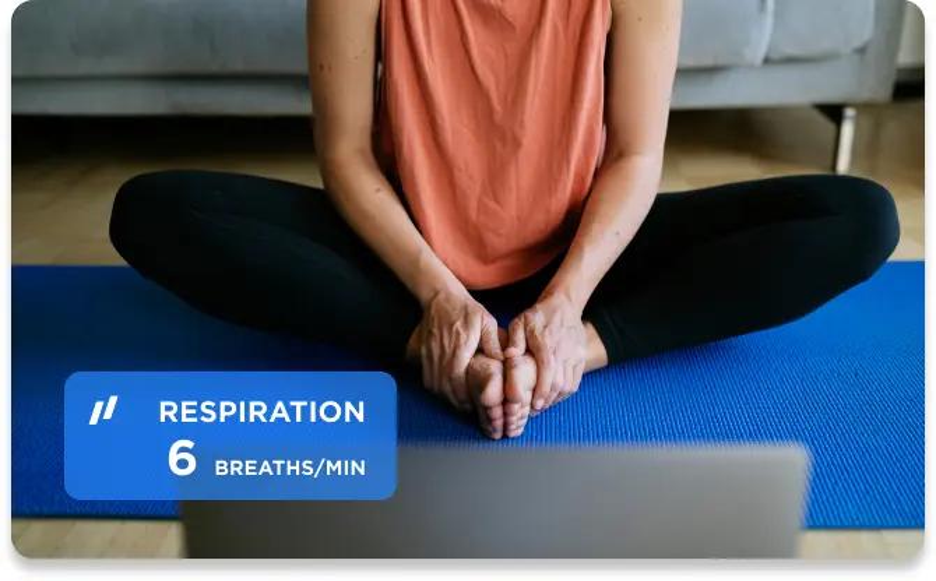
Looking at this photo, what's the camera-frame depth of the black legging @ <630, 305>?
167.3cm.

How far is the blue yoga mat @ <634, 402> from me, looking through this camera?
162.6cm.

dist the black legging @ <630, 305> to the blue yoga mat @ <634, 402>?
11.3cm.

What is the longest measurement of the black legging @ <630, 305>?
82.5cm.

